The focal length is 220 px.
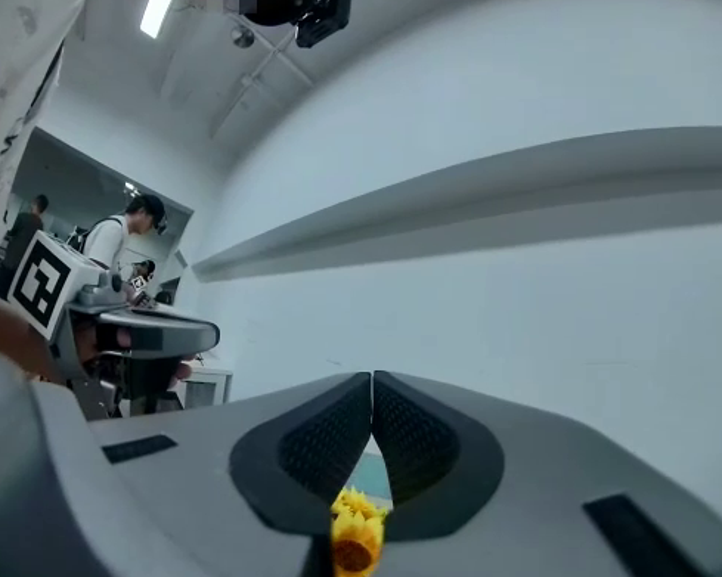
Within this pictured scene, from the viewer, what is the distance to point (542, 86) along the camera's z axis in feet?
1.078

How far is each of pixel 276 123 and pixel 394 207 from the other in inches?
78.92

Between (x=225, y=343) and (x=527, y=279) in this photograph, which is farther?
(x=225, y=343)

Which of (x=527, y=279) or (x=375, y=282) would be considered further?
(x=375, y=282)

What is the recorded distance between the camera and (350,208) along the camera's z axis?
0.712 metres

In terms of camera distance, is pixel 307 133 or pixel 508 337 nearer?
pixel 508 337

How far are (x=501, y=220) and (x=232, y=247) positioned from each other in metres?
1.446

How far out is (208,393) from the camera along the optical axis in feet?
3.809

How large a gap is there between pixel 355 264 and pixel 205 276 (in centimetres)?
213.3

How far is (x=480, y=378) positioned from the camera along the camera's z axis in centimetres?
46.5

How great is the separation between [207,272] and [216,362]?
4.417 ft

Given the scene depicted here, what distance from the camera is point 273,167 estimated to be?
4.206 feet

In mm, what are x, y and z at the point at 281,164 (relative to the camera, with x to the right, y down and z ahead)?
(-502, -751, 1208)

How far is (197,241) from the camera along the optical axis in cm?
227.1

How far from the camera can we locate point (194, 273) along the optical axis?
2237 millimetres

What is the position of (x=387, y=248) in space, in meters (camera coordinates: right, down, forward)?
(0.088, -0.132, 0.727)

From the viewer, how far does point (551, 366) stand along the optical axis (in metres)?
0.374

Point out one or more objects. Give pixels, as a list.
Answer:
- distant person [108,239]
